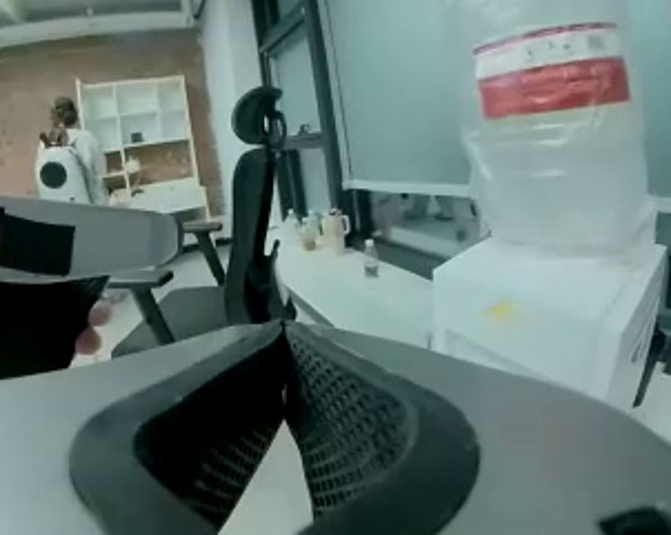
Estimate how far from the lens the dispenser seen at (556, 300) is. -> 0.393 m
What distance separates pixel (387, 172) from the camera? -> 1.619 m
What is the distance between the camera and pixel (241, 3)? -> 2.026 m
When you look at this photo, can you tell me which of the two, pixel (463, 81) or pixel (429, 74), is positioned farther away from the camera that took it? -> Pixel (429, 74)
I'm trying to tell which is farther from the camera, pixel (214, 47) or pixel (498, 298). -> Pixel (214, 47)
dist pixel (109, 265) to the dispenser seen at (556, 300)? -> 0.454 m
